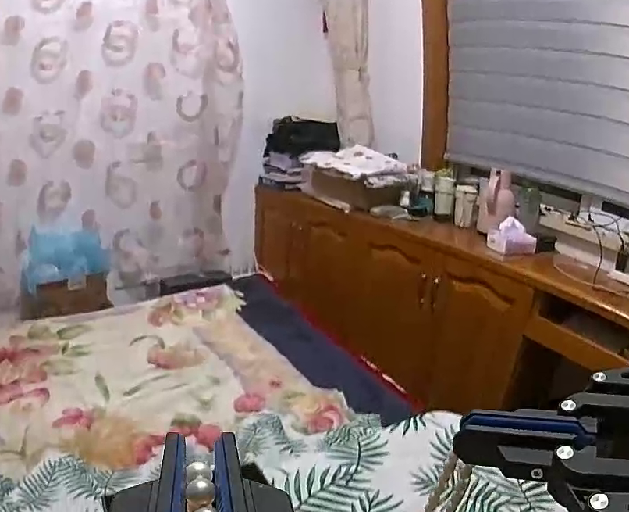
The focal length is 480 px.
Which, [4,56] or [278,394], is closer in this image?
[278,394]

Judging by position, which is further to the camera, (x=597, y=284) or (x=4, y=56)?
(x=4, y=56)

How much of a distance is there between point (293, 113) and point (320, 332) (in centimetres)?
144.2

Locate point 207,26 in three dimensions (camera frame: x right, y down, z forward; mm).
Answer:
(-442, -1095, 2054)

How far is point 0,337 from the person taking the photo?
1.12 m

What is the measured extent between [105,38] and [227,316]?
135.6 centimetres

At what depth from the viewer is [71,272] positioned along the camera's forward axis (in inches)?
71.43

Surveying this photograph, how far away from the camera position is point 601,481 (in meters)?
0.14

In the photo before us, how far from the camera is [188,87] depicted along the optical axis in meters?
2.07

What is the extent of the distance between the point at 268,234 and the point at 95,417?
1.61m

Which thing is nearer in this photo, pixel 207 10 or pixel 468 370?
pixel 468 370

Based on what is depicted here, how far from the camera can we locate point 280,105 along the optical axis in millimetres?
2391

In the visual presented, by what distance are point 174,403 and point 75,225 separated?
4.302ft

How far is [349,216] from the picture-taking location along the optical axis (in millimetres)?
1917

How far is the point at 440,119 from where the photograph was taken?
2.05 meters

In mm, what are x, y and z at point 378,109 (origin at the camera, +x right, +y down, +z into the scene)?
(335, -713, 2263)

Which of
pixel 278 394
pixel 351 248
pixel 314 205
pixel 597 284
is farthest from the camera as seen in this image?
pixel 314 205

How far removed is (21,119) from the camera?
1.68 m

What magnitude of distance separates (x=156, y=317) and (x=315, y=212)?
3.099 ft

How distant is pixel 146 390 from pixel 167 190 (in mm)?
1308

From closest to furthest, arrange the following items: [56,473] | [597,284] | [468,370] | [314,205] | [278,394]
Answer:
1. [56,473]
2. [278,394]
3. [597,284]
4. [468,370]
5. [314,205]

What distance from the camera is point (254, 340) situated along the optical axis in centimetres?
130.6

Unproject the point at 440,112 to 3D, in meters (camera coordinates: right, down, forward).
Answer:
(0.580, -0.641, 2.035)
